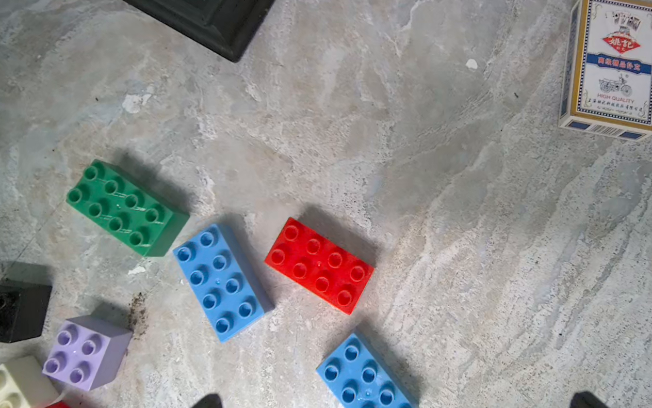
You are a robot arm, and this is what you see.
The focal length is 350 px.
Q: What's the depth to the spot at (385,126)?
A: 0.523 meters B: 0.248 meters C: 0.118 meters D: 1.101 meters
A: B: 0.248 meters
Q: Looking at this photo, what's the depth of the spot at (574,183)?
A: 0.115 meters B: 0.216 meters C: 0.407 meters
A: B: 0.216 meters
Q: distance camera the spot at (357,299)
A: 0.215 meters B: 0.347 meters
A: A: 0.215 meters
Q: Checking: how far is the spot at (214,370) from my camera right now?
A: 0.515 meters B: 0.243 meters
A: B: 0.243 meters
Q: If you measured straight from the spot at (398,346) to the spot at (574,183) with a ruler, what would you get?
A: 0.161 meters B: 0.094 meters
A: A: 0.161 meters
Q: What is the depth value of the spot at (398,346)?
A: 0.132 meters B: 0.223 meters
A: B: 0.223 meters
